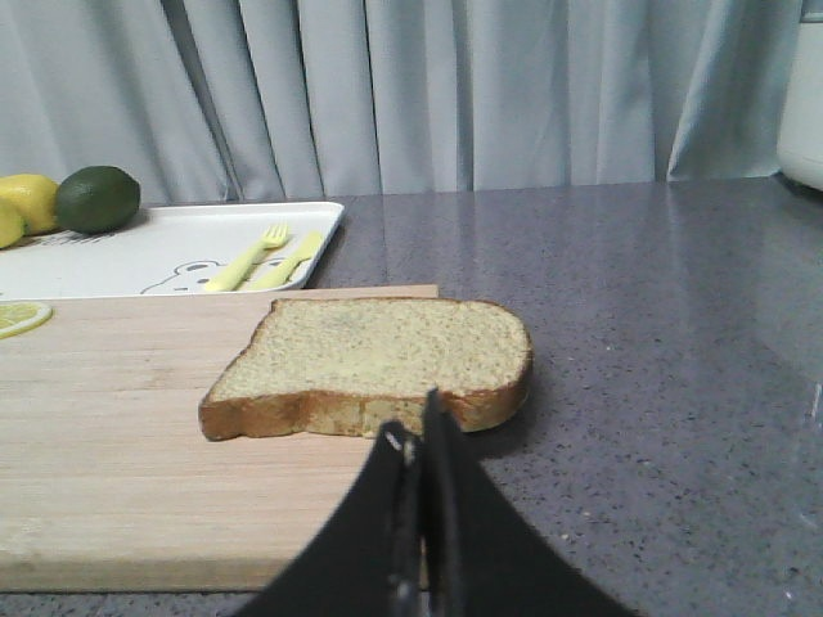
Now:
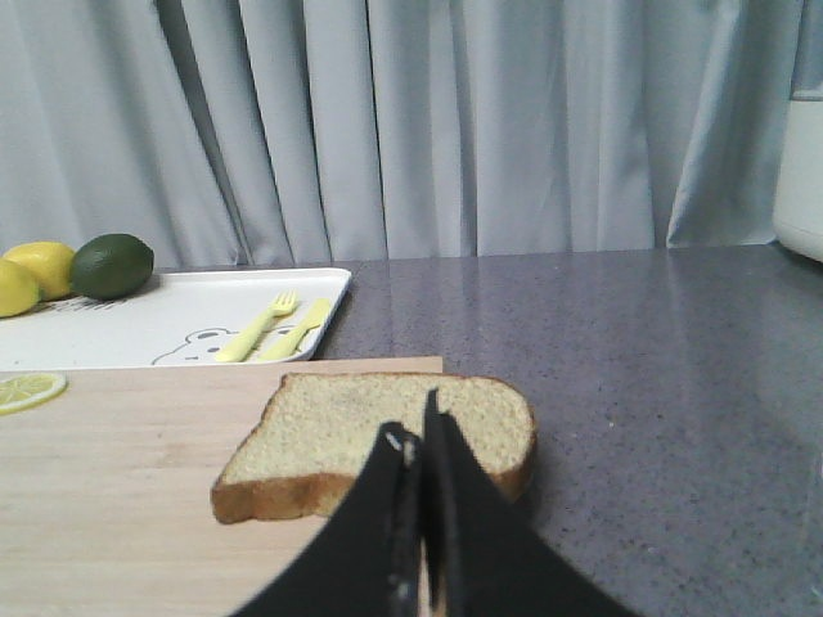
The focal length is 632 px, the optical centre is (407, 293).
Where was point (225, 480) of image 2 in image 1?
[213, 397]
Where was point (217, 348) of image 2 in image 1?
[207, 280]
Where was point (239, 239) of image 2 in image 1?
[229, 175]
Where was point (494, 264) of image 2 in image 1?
[491, 198]
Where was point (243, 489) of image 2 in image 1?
[232, 406]
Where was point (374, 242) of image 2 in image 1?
[368, 177]
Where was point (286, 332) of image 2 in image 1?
[277, 263]
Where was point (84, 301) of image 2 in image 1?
[70, 235]
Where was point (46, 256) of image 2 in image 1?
[30, 189]
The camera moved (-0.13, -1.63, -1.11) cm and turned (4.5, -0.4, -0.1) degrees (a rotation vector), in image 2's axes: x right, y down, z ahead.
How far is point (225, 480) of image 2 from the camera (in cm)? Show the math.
Match in image 1: (213, 397)
Lens distortion: small
Corrected for the turn = (213, 397) rotated by (-4.5, 0.4, 0.1) degrees = (214, 448)
Parallax in y = 448 - 480 = -32 px
Pixels from centre = 448 - 293 = 155 px
Depth = (focal length · move down - pixels from centre · move ahead) / parallax = (632 · (-1.63) - 155 · (-1.11)) / (-32) = (-1030.16 - (-172.05)) / (-32) = -858.11 / (-32) = 26.8 cm
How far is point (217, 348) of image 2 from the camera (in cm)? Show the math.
Match in image 1: (207, 280)
Lens distortion: small
Corrected for the turn = (207, 280) rotated by (-4.5, 0.4, 0.1) degrees = (212, 329)
Parallax in y = 329 - 348 = -19 px
Pixels from centre = 329 - 293 = 36 px
Depth = (focal length · move down - pixels from centre · move ahead) / parallax = (632 · (-1.63) - 36 · (-1.11)) / (-19) = (-1030.16 - (-39.96)) / (-19) = -990.2 / (-19) = 52.1 cm
